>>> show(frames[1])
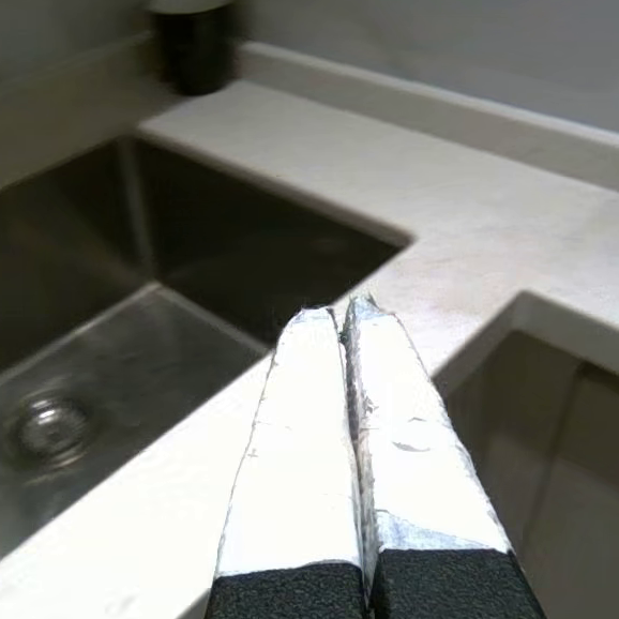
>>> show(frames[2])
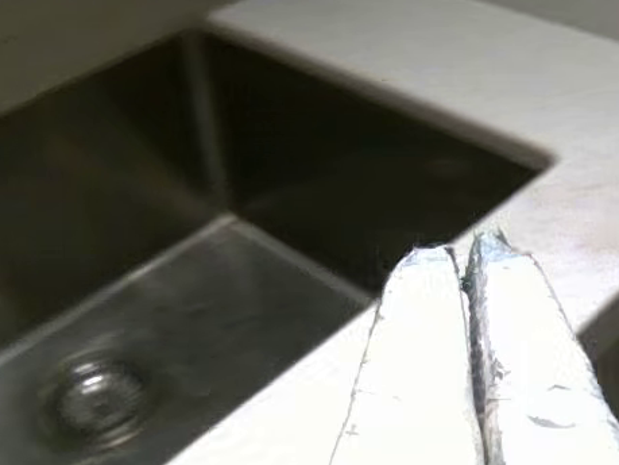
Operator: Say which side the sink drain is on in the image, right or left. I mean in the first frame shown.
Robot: left
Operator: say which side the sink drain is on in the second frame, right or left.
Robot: left
